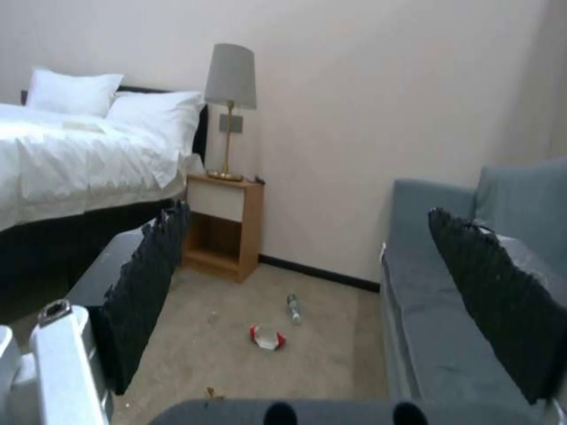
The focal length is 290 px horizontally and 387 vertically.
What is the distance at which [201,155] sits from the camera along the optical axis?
208.0 cm

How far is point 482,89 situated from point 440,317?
51.53 inches

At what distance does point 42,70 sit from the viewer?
2.21m

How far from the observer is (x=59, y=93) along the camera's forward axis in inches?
82.24

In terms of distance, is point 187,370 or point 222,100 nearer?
point 187,370

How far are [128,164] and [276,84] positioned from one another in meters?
1.03

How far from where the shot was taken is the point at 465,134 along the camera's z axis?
5.497 ft

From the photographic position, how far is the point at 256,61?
6.446 ft

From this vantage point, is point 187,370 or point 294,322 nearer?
point 187,370

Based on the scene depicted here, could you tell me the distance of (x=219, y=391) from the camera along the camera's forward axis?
0.95m

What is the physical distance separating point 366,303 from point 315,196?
0.61m

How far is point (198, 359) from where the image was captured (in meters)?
1.06

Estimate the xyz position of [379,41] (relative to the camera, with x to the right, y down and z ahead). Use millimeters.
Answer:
(590, -783, 1753)

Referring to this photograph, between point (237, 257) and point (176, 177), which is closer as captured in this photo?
point (176, 177)

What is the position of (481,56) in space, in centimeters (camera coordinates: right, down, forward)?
(112.7, -65.8, 162.3)

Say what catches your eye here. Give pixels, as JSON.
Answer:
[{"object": "wall switch plate", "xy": [235, 124]}]

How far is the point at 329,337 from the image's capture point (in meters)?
1.34

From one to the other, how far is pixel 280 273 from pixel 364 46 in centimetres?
120.6
